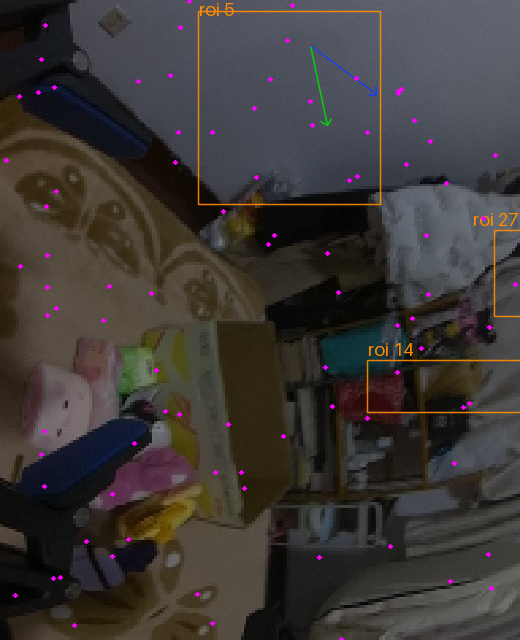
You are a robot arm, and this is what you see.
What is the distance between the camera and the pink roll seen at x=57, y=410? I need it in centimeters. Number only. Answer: 20.7
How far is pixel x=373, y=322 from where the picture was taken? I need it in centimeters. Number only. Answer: 113.2
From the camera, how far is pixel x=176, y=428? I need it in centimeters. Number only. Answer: 33.4
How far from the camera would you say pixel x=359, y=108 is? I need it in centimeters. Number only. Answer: 90.9
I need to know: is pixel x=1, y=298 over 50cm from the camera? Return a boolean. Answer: False
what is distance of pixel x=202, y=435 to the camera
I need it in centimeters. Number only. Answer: 31.5
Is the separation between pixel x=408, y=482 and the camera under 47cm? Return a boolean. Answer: False
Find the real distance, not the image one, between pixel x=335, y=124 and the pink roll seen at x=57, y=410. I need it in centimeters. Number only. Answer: 120.4
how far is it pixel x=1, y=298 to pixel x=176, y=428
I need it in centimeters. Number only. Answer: 23.3
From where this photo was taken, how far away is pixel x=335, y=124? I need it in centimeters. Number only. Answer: 97.7
